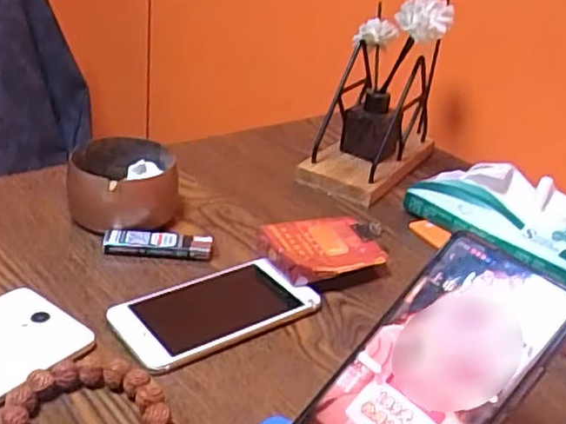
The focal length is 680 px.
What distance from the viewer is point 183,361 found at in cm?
40.7

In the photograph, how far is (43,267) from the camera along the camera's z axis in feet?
1.585

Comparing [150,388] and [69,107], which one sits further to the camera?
[69,107]

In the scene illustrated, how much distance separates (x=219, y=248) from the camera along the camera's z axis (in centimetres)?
52.1

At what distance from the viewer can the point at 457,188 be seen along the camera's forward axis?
60.1 cm

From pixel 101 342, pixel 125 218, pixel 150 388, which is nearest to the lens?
pixel 150 388

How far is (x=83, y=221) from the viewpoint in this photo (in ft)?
1.756

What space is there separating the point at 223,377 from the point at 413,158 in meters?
0.376

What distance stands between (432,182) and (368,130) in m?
0.090

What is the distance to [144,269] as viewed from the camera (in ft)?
1.634

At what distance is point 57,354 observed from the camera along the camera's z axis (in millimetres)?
400

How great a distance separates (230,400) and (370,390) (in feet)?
0.305

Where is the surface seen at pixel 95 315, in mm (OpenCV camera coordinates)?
(-122, 67, 437)

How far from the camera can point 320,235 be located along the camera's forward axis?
517 millimetres

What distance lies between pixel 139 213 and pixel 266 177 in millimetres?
154

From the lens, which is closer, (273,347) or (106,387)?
(106,387)

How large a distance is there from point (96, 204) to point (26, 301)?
4.63 inches

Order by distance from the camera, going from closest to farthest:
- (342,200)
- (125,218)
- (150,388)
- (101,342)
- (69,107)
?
1. (150,388)
2. (101,342)
3. (125,218)
4. (342,200)
5. (69,107)

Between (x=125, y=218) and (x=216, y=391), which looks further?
(x=125, y=218)

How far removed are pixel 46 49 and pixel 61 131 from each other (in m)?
0.134

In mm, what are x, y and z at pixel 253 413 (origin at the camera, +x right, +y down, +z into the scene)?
(-17, 113, 380)

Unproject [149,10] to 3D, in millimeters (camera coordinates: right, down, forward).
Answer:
(-321, -485, 1630)

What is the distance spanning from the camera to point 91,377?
0.379 metres
